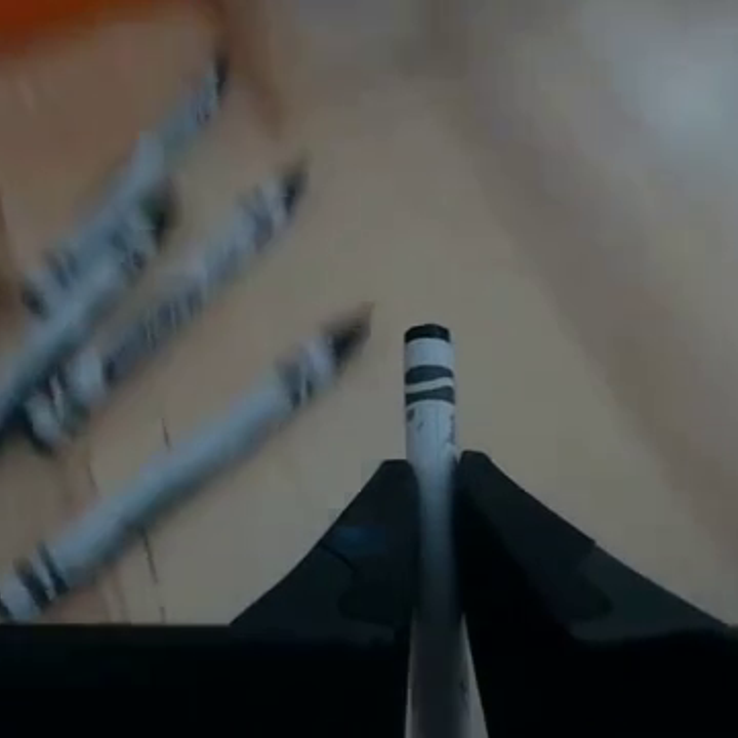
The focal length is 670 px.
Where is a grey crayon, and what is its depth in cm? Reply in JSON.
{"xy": [66, 562], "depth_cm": 12.6}
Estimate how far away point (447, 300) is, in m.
0.154
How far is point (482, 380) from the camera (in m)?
0.145
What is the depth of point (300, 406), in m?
0.141
